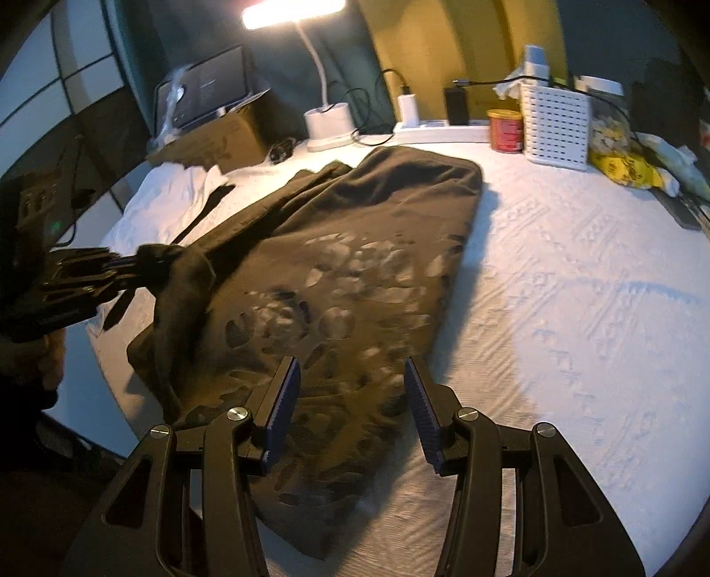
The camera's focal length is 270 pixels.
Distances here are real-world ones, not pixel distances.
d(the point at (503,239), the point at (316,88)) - 47.5 cm
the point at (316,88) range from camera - 44.0 cm
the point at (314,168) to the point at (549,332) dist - 39.1 cm
